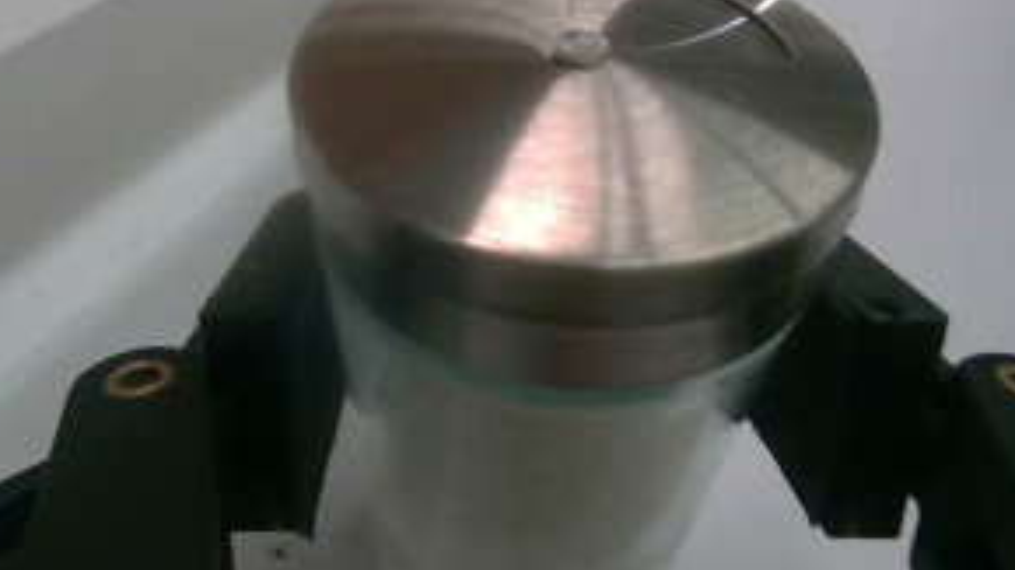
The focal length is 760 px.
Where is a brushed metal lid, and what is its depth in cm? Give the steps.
Position in the image: (586, 117)
Endpoints: (299, 162), (869, 162)
Apparent size = 869 - 299 = 570 px
Real size ≈ 4.7 cm
Depth = focal length * real size / apparent size = 760 * 4.7 / 570 = 6.3 cm
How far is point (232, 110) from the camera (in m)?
0.266
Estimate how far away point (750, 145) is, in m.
0.063
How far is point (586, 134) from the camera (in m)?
0.064
